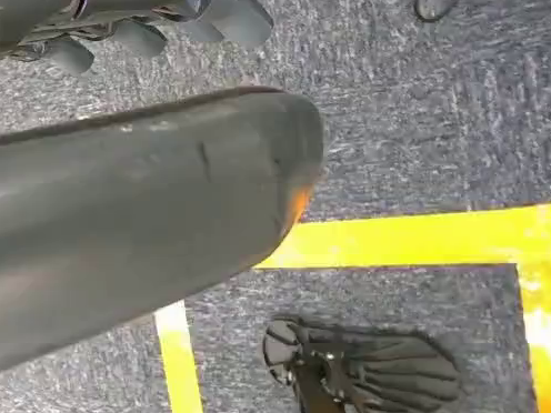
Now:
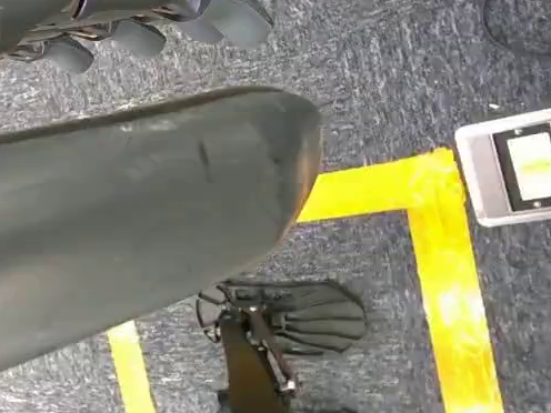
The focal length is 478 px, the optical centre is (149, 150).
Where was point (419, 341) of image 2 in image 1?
[522, 411]
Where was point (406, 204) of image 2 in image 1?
[516, 258]
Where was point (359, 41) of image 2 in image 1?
[471, 74]
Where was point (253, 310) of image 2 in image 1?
[331, 357]
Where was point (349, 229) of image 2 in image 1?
[444, 278]
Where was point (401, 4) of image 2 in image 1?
[527, 35]
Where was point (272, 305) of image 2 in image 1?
[351, 353]
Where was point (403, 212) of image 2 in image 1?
[513, 267]
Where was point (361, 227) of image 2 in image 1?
[459, 277]
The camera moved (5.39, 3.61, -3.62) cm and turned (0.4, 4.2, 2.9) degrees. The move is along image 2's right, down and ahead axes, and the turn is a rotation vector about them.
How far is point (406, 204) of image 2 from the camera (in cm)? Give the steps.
In image 1: (516, 258)
Lens distortion: too large to triangulate
Depth ~ 57.6 cm
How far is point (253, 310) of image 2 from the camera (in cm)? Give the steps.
In image 1: (331, 357)
Lens distortion: small
With the camera's turn undone = (331, 357) rotated by (-0.4, -4.2, -2.9) degrees = (302, 347)
Parallax in x = 302 - 253 = 49 px
Pixels from centre = 302 - 149 = 153 px
Depth = (focal length * move right - pixels from centre * move ahead) / parallax = (478 * 5.39 - 153 * (-3.62)) / 49 = (2576.42 - (-553.86)) / 49 = 3130.28 / 49 = 63.9 cm
